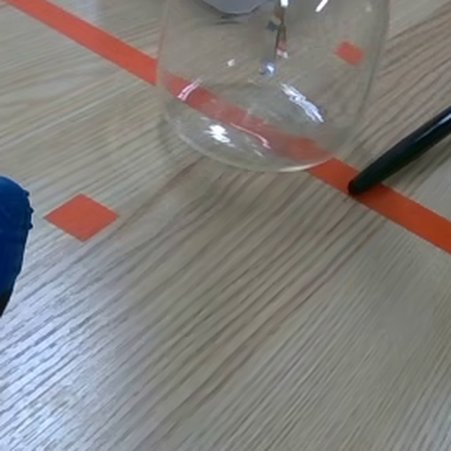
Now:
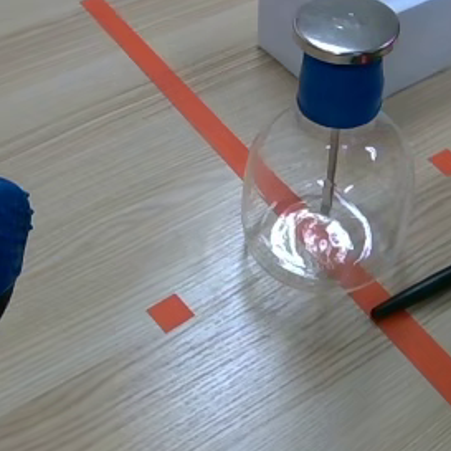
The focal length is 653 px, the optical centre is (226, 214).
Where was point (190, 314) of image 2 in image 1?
[112, 216]
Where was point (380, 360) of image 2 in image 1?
[381, 238]
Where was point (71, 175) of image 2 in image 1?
out of view
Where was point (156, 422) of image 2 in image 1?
[107, 359]
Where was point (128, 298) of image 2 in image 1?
hidden
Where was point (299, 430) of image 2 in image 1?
[322, 330]
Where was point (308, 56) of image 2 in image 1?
out of view
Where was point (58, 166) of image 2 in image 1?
out of view
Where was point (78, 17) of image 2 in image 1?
out of view
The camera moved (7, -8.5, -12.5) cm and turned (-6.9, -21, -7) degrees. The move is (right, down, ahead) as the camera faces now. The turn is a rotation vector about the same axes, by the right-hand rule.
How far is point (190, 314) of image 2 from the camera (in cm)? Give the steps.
Match in image 1: (112, 216)
Lens distortion: small
With the camera's turn undone = (112, 216) rotated by (6.9, 21, 7) degrees = (359, 137)
Disparity in y = 137 - 314 = -177 px
Pixels from centre = 137 - 214 = -77 px
Depth = (focal length * move down - pixels from centre * move ahead) / disparity = (653 * (-8.5) - (-77) * (-12.5)) / (-177) = (-5550.5 - 962.5) / (-177) = -6513 / (-177) = 36.8 cm
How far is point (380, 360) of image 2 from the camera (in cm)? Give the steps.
Match in image 1: (381, 238)
Lens distortion: small
With the camera's turn undone = (381, 238) rotated by (6.9, 21, 7) degrees = (672, 194)
Disparity in x = 672 - 380 = 292 px
Pixels from centre = 672 - 226 = 446 px
Depth = (focal length * move right - pixels from centre * move ahead) / disparity = (653 * 7 - 446 * (-12.5)) / 292 = (4571 - (-5575)) / 292 = 10146 / 292 = 34.7 cm
